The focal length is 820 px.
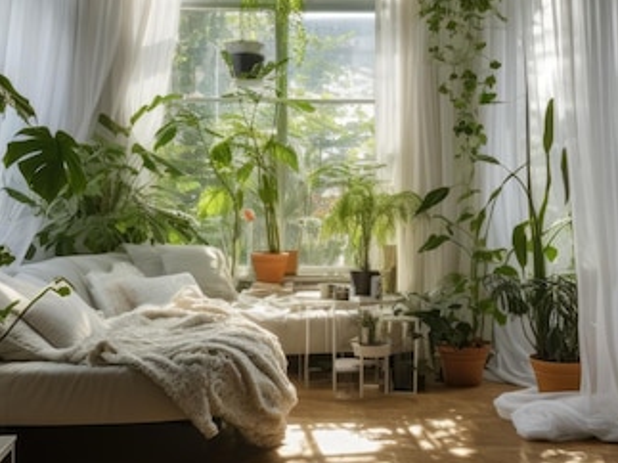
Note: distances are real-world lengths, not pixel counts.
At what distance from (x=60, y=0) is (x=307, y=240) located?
2.28m

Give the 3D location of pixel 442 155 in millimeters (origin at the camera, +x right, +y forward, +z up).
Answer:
(933, 5627, 526)

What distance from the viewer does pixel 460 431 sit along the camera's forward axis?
12.7 ft

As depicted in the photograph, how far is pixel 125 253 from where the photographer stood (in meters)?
5.17

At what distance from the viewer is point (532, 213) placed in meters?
4.48

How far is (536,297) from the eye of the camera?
173 inches

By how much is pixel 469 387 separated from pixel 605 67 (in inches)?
81.8

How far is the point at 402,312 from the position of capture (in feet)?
16.0

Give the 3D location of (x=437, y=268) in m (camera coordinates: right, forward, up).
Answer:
(0.88, 5.58, -0.26)

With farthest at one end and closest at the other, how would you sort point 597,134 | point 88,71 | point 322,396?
point 88,71 > point 322,396 > point 597,134

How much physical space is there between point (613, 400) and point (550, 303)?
29.7 inches

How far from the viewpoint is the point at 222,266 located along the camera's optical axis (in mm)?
5264

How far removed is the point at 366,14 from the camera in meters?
6.03

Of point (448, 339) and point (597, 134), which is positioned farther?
point (448, 339)

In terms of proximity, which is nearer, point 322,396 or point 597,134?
point 597,134

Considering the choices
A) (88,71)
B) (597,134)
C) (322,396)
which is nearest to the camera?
(597,134)

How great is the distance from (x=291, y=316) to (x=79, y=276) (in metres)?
1.22

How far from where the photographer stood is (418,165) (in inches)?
221

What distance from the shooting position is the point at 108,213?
5379 millimetres

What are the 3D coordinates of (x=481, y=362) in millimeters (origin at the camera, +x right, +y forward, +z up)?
(1046, 4930, -794)

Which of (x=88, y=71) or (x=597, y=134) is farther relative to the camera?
(x=88, y=71)

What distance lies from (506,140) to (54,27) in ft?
9.30

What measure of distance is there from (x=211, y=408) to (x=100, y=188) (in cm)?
244
